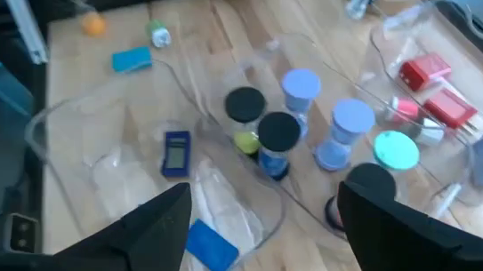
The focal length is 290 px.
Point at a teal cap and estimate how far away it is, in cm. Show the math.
Pixel: (396, 151)
Opposite edges: (374, 150), (418, 150)
Size in pixels = 418 - 374 = 44 px
True size: about 4.5 cm
Depth = focal length * true size / size in pixels = 290 * 4.5 / 44 = 29.7 cm
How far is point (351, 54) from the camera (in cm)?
49.7
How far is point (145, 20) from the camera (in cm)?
55.2
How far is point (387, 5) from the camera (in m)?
0.53
